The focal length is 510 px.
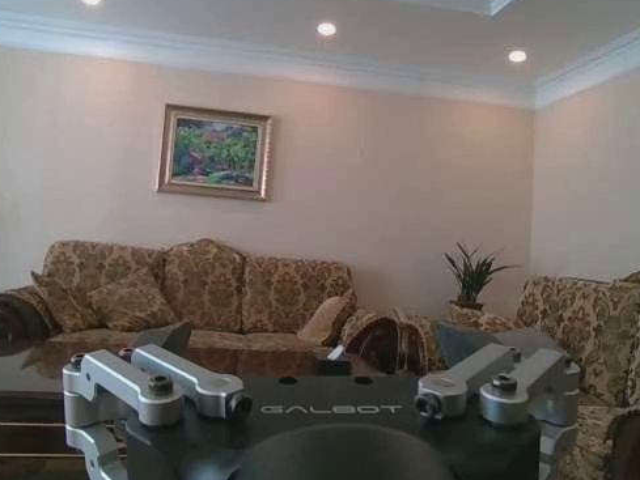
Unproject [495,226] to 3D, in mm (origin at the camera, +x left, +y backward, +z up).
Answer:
(-1387, -4154, 108)

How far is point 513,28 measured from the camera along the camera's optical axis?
128.38 inches

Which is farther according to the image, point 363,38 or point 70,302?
point 363,38

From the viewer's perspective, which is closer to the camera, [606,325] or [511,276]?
[606,325]

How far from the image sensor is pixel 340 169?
152.83 inches

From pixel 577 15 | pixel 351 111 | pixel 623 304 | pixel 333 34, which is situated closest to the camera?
pixel 623 304

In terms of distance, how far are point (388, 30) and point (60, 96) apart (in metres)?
2.307

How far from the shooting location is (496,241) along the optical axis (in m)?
4.152

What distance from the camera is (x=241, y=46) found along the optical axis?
3.708m

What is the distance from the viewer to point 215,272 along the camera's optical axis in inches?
132.84

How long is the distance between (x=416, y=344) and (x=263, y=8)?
2.223 meters

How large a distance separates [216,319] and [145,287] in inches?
19.53

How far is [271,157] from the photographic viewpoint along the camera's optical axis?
3762 mm

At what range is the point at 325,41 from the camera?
361.3cm

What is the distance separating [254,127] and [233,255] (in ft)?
3.196

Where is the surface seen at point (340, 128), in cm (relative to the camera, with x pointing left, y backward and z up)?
(-15.7, -388.8, 85.0)

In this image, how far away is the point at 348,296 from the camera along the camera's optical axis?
10.154ft

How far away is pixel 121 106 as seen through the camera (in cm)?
352.3

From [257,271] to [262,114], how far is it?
3.842 ft

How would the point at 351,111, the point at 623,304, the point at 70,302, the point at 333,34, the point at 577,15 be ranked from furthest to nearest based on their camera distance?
the point at 351,111 → the point at 333,34 → the point at 577,15 → the point at 70,302 → the point at 623,304

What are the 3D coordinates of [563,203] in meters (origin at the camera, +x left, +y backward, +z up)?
(-1.793, -3.871, 0.274)

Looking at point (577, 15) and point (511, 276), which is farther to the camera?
point (511, 276)

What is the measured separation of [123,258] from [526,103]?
3.365m
